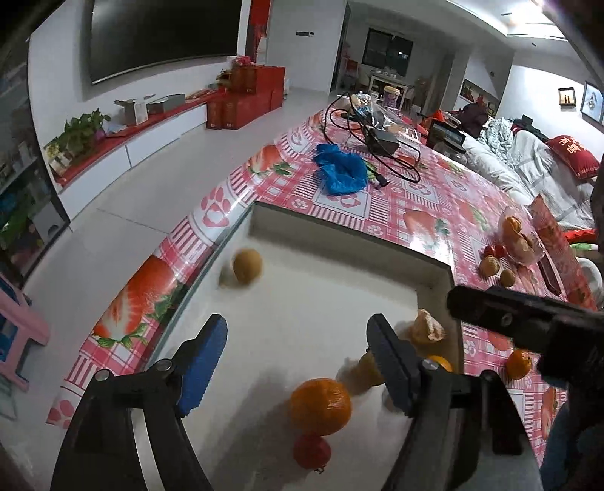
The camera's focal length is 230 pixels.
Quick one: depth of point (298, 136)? I'd say 382 millimetres.
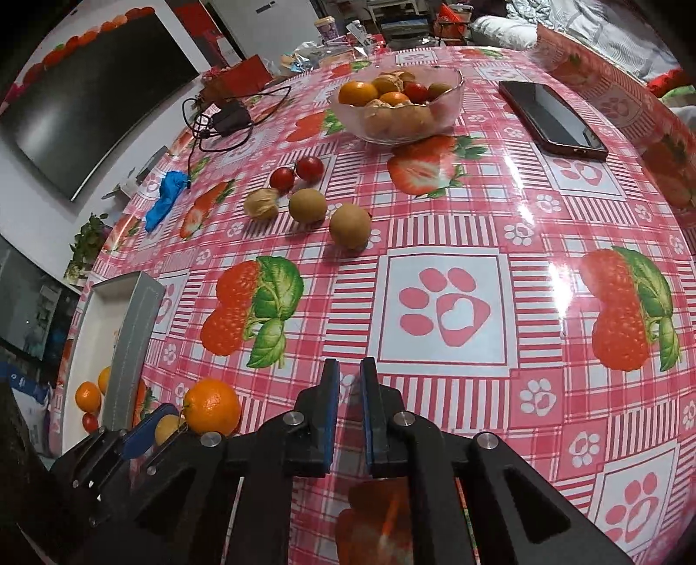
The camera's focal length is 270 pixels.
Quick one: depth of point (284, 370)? I'd say 143 millimetres.
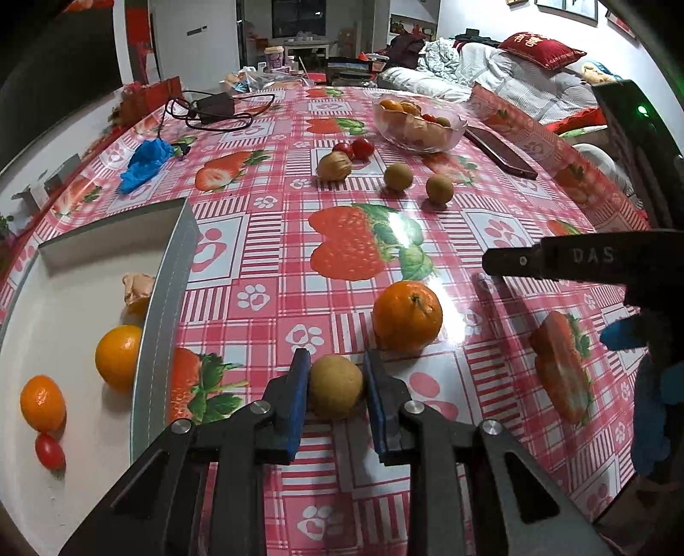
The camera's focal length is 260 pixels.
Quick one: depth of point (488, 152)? I'd say 300 millimetres.
